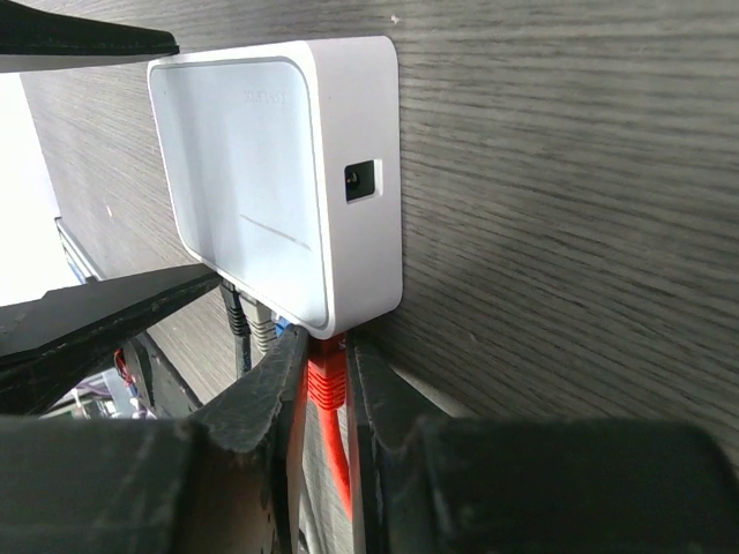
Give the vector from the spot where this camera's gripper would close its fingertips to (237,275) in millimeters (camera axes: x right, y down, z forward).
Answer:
(-29, -18, 6)

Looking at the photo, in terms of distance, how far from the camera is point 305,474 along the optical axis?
0.739 ft

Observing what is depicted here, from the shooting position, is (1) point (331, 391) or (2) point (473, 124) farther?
(1) point (331, 391)

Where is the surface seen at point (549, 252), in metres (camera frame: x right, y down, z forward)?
(0.033, -0.005, 0.095)

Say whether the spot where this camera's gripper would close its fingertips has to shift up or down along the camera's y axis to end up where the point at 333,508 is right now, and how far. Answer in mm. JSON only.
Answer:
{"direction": "down", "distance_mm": 82}

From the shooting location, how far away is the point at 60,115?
434 millimetres

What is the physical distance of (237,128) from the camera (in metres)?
0.125

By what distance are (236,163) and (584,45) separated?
0.087m

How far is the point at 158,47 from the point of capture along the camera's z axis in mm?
142

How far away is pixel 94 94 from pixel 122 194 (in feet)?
0.221

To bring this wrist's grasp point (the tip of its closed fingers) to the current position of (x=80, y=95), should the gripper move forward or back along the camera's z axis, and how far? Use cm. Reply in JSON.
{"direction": "forward", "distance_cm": 20.2}

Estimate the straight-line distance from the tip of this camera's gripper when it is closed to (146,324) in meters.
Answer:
0.057

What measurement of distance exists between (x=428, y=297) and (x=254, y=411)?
0.190 feet

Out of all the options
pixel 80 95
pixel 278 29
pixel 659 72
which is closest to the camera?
pixel 659 72

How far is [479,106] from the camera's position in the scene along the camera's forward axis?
97mm

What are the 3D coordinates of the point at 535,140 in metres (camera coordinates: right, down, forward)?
(0.029, -0.024, 0.090)

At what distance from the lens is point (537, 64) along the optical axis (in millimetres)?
86

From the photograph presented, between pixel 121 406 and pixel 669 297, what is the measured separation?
566 mm

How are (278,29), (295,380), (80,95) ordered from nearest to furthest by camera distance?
(295,380) < (278,29) < (80,95)

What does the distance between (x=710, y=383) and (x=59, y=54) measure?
153 millimetres

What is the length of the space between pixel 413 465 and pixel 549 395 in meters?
0.075

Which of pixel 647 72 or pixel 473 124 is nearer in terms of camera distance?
pixel 647 72

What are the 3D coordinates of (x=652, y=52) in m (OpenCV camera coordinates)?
(0.040, -0.032, 0.073)

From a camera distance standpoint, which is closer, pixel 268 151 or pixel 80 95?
pixel 268 151

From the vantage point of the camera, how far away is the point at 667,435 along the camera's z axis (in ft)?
0.113

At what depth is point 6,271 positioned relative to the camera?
0.684 meters

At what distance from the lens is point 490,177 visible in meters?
0.100
